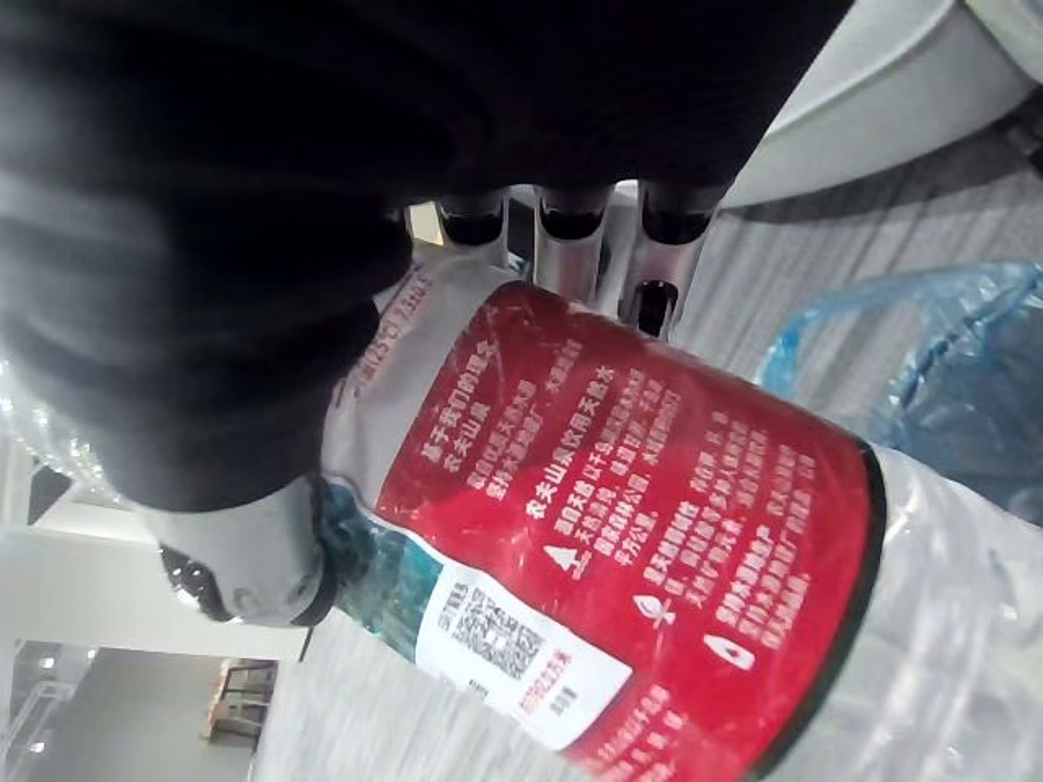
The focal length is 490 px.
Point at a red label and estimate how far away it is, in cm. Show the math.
Location: (660, 505)
Opposite edges: (402, 445), (826, 657)
Size in the image = √((826 − 402)² + (657 − 445)²) = 474 px
Physical size ≈ 7.1 cm
Distance = focal length × physical size / size in the image = 490 × 7.1 / 474 = 7.3 cm
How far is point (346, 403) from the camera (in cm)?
8.2
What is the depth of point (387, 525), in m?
0.081
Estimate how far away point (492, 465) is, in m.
0.080
